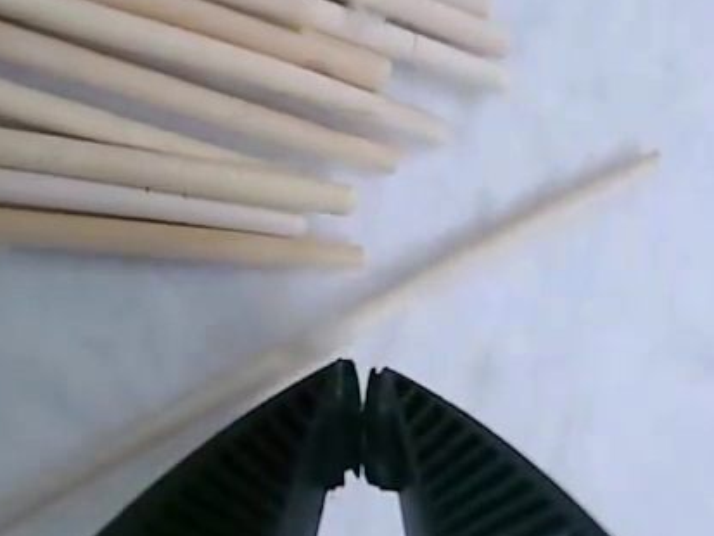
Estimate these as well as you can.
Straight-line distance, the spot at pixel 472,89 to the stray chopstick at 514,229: 35 millimeters.
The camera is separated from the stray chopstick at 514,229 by 188 millimeters.
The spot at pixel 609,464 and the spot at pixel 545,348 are 34 millimeters apart.
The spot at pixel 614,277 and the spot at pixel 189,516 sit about 131 millimeters from each other.
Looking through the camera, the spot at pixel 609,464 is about 193 millimeters away.
